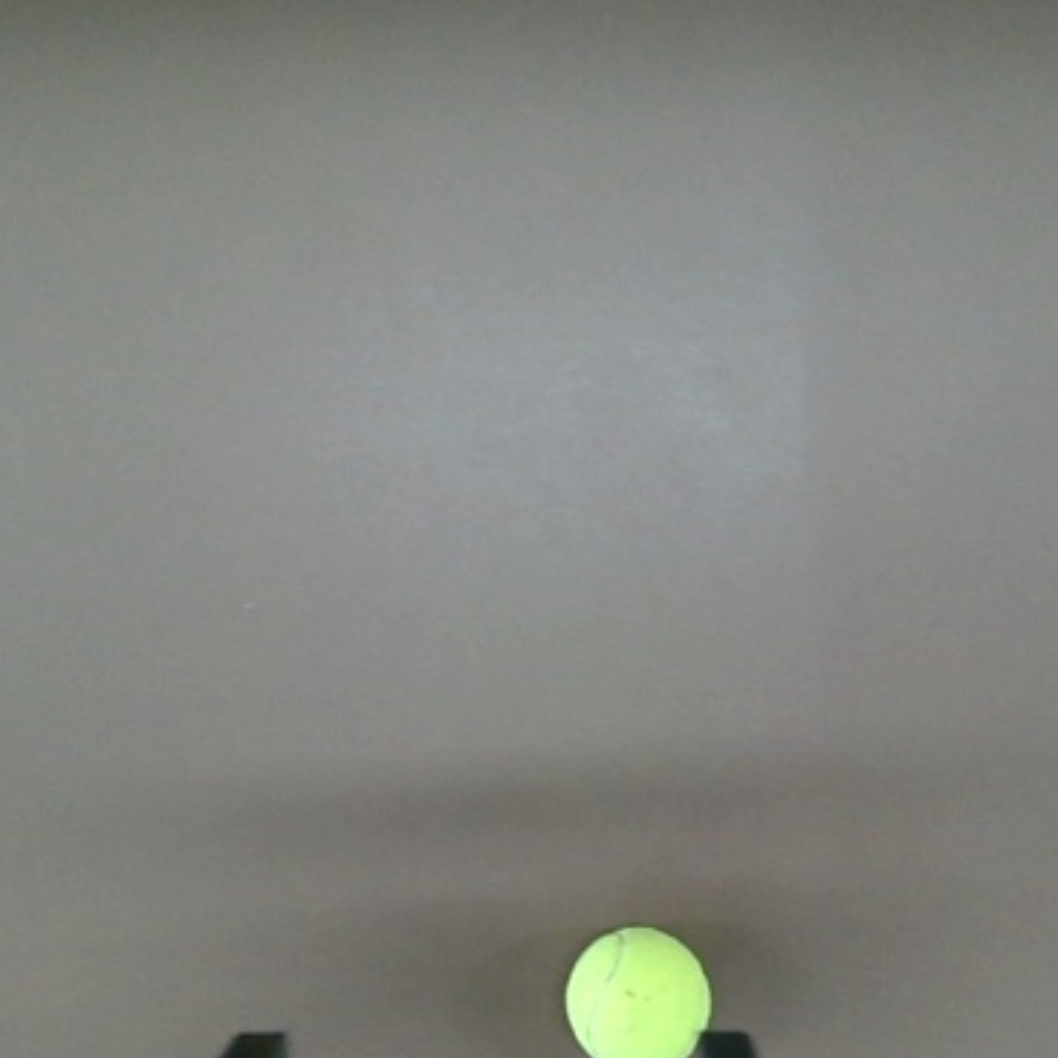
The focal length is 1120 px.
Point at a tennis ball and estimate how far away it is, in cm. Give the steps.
Pixel: (640, 995)
Edge pixels: (568, 1001), (709, 1001)
Size in pixels = 709 - 568 = 141 px
Real size ≈ 6.3 cm
Depth = focal length · real size / size in pixels = 1120 · 6.3 / 141 = 50.0 cm
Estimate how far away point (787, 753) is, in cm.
53.4
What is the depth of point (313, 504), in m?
0.529
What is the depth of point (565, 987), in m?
0.547
